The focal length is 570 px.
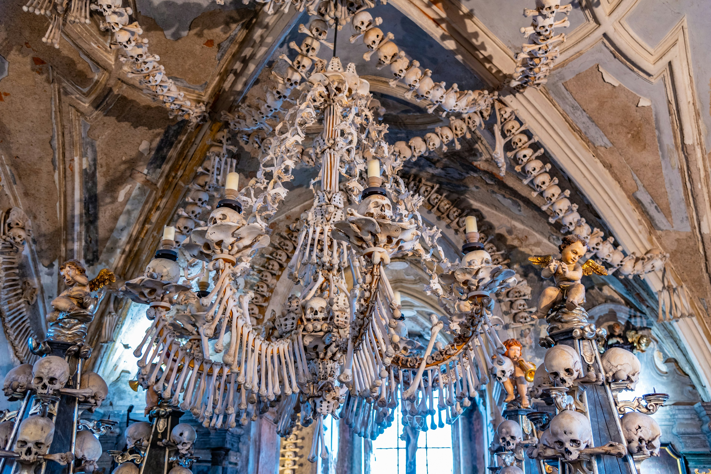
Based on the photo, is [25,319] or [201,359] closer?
[201,359]

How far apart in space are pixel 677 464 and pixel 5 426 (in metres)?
4.38

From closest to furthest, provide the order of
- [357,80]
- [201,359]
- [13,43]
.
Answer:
1. [201,359]
2. [357,80]
3. [13,43]

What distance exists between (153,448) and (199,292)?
0.83 metres

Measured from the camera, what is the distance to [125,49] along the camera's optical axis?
3.26 m

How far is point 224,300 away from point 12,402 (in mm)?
2517

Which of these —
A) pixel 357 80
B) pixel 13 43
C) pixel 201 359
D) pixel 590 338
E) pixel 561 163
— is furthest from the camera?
pixel 561 163

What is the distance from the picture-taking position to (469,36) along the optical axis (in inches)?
161

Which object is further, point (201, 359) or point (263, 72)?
point (263, 72)

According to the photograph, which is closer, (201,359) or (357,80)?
(201,359)

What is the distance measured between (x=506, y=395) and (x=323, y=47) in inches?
113

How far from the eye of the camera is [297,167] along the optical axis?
541cm

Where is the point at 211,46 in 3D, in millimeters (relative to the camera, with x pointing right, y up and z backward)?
(-1068, 1416, -4242)

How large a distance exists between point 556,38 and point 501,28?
2.41ft

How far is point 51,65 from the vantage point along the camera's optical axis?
12.8 ft

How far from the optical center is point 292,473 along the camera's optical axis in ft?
21.3

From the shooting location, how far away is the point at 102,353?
185 inches

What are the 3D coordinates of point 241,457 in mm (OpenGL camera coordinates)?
(-966, -1879, -4848)

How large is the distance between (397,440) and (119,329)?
627 cm

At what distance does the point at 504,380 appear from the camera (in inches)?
91.3

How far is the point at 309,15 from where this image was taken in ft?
13.6

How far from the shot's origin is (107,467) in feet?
15.8

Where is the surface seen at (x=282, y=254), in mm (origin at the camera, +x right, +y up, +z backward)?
(-735, -174, -5711)
